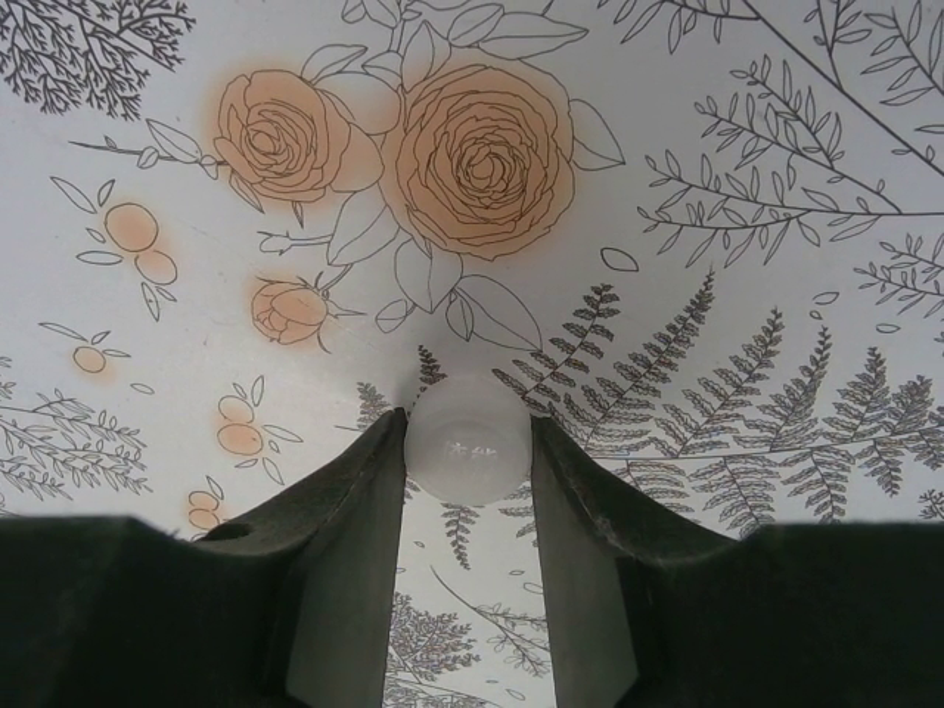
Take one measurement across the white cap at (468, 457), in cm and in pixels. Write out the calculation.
Actual size ≈ 3.2 cm
Endpoints: (468, 373), (468, 505)
Apparent size = 505 - 373 = 132 px
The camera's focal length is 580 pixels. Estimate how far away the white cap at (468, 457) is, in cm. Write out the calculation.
Depth = focal length × actual size / apparent size = 580 × 3.2 / 132 = 14.1 cm
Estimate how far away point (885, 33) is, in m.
0.102
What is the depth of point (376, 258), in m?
0.130
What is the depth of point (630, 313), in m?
0.132
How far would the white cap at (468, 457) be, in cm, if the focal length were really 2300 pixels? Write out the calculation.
Depth = focal length × actual size / apparent size = 2300 × 3.2 / 132 = 55.8 cm
